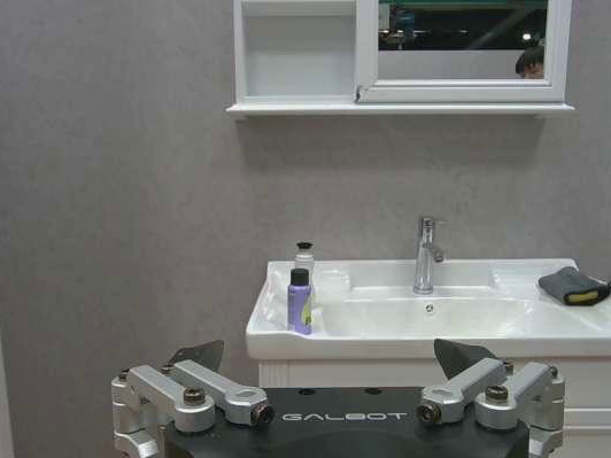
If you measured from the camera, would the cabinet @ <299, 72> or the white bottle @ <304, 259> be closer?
the white bottle
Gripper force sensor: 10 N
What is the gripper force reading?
The gripper force sensor reads 10 N.
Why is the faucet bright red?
It isn't; it's silver chrome.
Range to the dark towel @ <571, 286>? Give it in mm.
968 millimeters
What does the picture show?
A robot gripper faces a white bathroom sink with a chrome faucet, bottles and a folded cloth, below a white mirrored wall cabinet.
